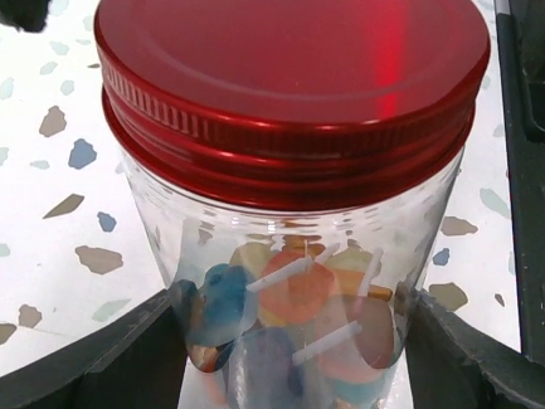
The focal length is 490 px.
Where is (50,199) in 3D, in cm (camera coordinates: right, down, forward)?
(-9.9, -0.2, 23.1)

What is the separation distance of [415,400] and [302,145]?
9.1 cm

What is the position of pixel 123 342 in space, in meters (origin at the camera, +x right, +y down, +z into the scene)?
(-0.029, 0.028, 0.100)

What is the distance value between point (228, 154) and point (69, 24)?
281 millimetres

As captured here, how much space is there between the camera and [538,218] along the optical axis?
245 mm

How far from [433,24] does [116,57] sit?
0.156 ft

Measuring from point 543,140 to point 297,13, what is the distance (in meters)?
0.253

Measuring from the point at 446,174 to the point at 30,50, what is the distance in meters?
0.274

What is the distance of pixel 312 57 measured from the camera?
0.070 meters

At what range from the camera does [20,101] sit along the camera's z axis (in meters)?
0.263

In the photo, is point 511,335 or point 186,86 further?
point 511,335

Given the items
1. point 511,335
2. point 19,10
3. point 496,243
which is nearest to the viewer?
point 19,10

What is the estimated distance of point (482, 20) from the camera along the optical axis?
0.076m

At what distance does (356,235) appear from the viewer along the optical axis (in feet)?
0.242

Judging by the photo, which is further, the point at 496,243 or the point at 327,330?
the point at 496,243

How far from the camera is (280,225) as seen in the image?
0.071 metres

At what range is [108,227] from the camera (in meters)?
0.225

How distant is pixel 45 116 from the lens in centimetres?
25.9

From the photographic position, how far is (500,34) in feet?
1.118

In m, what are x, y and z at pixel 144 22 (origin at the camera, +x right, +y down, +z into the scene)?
(-0.019, -0.027, 0.075)

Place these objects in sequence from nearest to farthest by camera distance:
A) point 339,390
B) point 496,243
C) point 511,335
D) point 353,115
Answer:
1. point 353,115
2. point 339,390
3. point 511,335
4. point 496,243

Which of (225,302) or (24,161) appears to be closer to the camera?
(225,302)
